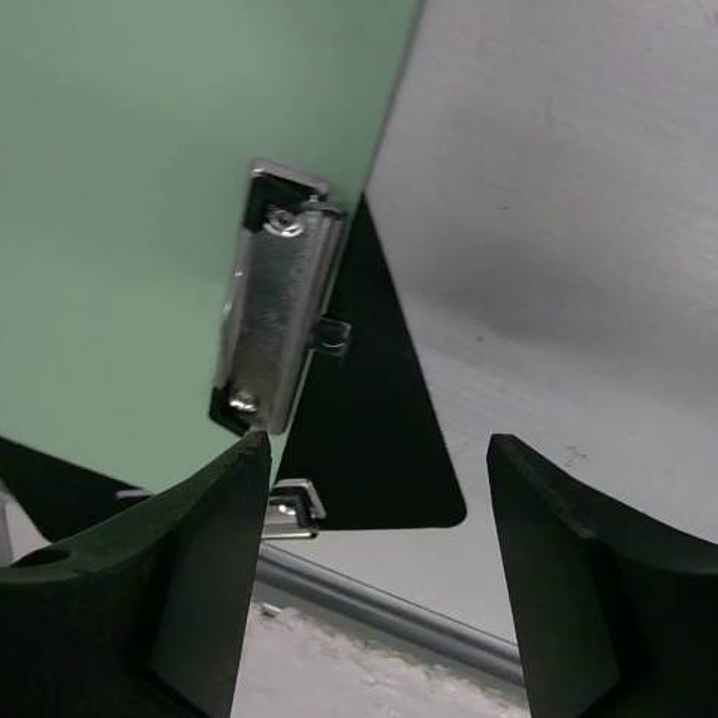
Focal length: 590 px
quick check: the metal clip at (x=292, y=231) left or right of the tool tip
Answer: left
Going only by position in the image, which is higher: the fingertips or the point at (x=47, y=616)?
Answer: the fingertips
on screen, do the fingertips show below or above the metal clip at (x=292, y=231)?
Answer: below
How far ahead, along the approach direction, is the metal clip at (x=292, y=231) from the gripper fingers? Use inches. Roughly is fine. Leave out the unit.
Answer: 2
